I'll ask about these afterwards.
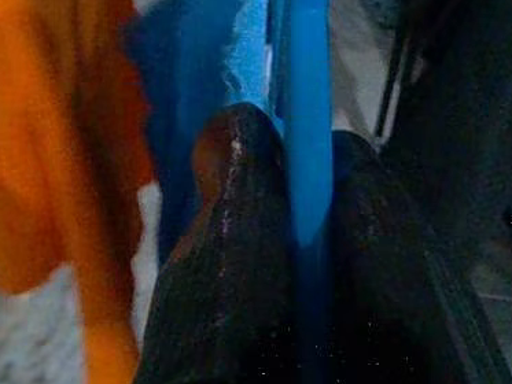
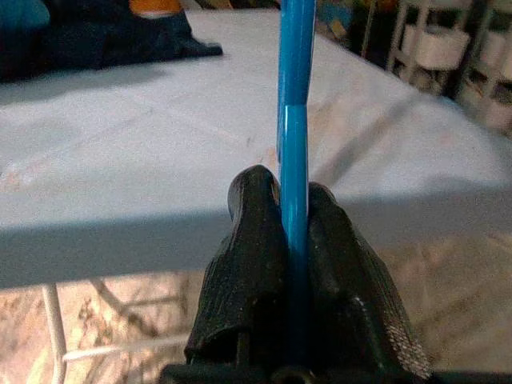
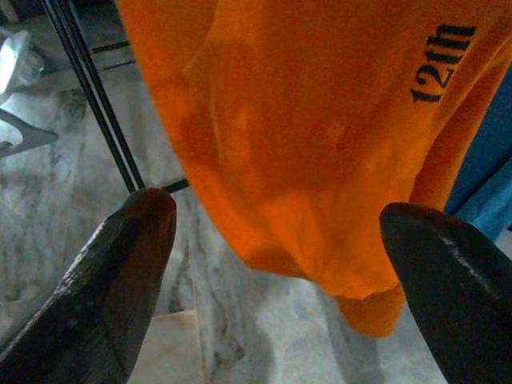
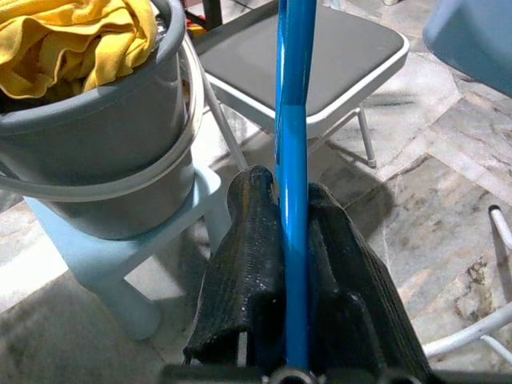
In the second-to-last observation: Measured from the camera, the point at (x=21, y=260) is 74.9 centimetres away.
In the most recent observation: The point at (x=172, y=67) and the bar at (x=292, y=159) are 33.6 centimetres apart.
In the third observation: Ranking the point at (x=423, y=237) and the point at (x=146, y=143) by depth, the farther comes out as the point at (x=146, y=143).
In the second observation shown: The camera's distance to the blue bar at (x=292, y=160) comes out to 7.9 centimetres.
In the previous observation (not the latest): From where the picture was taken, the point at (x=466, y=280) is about 6.4 centimetres away.
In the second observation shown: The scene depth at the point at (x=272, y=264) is 6.0 centimetres.
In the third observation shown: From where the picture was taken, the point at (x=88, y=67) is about 62.9 centimetres away.
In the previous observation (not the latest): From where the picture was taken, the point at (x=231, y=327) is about 68.2 centimetres away.
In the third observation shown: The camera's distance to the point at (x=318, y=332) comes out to 68.4 centimetres.
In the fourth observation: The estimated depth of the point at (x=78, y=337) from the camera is 73.9 centimetres.
